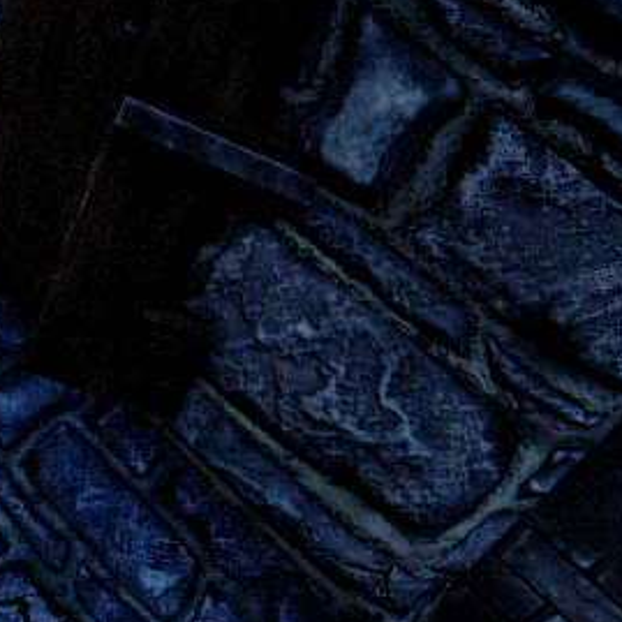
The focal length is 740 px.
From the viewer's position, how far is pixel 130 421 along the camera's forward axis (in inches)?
87.1

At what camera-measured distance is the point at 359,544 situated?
6.27 feet

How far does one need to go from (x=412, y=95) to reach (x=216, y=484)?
1.23 m

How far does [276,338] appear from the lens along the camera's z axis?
1.79 m

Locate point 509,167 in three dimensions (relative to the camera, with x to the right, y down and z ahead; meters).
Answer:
(0.37, -0.27, 1.32)

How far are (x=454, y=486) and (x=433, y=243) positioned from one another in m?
0.56

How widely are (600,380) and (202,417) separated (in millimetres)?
1033

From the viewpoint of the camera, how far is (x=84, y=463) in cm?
207

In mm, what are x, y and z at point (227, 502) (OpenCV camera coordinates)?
(-217, 490, 2130)

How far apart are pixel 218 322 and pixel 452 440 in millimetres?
623

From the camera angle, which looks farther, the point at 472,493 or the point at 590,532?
the point at 590,532

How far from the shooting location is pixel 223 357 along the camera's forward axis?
75.0 inches

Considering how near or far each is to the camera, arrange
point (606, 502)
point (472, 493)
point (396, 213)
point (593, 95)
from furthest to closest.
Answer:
point (606, 502)
point (472, 493)
point (396, 213)
point (593, 95)

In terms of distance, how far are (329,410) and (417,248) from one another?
0.49 metres

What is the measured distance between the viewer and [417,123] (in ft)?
4.52

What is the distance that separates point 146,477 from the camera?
212 centimetres

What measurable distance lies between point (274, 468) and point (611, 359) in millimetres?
908

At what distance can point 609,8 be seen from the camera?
44.2 inches

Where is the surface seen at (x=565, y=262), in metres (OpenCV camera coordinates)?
(0.47, -0.10, 1.35)

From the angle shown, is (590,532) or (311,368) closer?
(311,368)

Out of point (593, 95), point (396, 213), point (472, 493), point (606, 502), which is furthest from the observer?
point (606, 502)

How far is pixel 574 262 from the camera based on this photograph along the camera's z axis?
1337 mm
